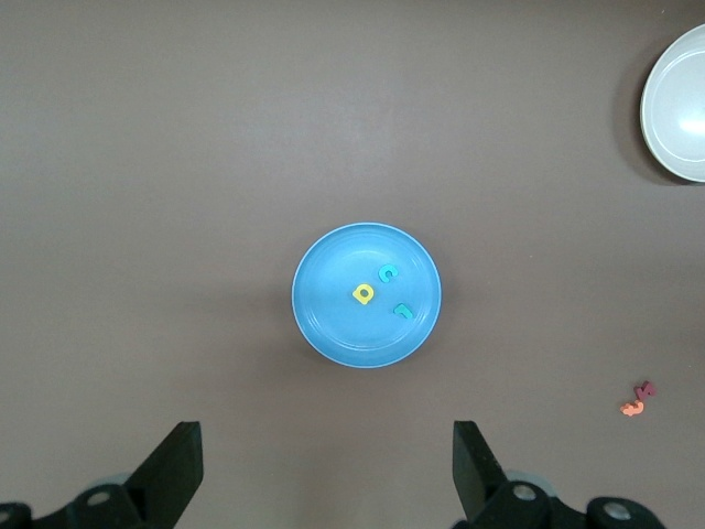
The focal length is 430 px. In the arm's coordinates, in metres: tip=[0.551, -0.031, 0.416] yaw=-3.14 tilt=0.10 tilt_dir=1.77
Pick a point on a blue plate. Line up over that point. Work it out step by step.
Blue plate: pixel (366, 291)
Where the gripper would land: (341, 257)
Offset right in the picture ≈ 0.032 m
Offset up in the picture ≈ -0.046 m
Picture right, in the arm's axes = (cos(yaw), sin(yaw)) = (cos(-3.14), sin(-3.14)) = (-1.000, -0.002)
Picture up, in the arm's axes = (-sin(yaw), cos(yaw)) = (0.002, -1.000)
Move = offset right · picture right + offset up · picture up = 0.032 · (-1.000, -0.002) + (-0.046) · (0.002, -1.000) = (-0.032, 0.046) m
Target = tip + move = (0.551, -0.031) + (-0.032, 0.046) = (0.519, 0.015) m
Distance to move = √((-0.032)² + 0.046²) = 0.056 m
Lined up already (within 0.02 m)? 0.056 ≥ 0.02, so no
